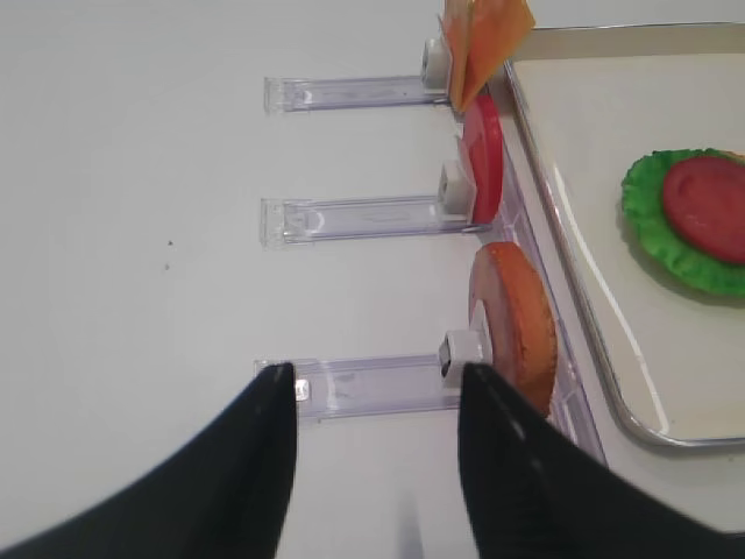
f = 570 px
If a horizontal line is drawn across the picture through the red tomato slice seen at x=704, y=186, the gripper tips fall below it.
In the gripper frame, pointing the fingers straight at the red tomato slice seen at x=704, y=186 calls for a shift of 21.9 centimetres right and 2.7 centimetres down.
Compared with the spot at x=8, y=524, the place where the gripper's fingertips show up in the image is higher.
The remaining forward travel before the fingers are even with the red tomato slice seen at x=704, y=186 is 26.3 centimetres.
